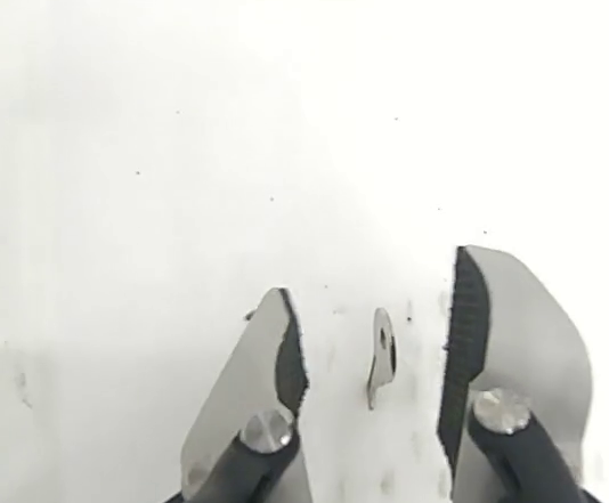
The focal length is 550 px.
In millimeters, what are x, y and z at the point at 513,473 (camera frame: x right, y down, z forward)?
(30, 31, 73)

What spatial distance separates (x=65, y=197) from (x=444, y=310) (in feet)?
0.360

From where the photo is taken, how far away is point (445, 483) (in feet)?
0.492

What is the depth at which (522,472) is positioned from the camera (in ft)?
0.239

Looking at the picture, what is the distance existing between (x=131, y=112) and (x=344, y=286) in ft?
0.251

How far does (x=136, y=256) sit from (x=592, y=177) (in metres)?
0.150

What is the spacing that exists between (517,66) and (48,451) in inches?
7.24

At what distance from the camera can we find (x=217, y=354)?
14.7 centimetres

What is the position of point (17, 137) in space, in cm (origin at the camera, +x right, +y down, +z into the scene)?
(-7.4, -3.0, 15.3)

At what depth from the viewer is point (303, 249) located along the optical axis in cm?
15.8

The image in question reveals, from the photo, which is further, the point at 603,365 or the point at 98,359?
the point at 603,365

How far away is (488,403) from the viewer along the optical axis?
8.5 centimetres

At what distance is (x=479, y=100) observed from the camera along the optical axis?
0.180 m

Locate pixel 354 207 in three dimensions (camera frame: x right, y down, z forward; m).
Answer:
(0.016, -0.014, 0.164)

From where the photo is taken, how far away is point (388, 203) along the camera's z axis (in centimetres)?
16.6

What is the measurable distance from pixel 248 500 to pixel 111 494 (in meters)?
0.074

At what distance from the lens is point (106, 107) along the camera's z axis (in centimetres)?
15.8

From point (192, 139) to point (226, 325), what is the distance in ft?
0.174

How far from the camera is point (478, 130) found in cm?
17.8
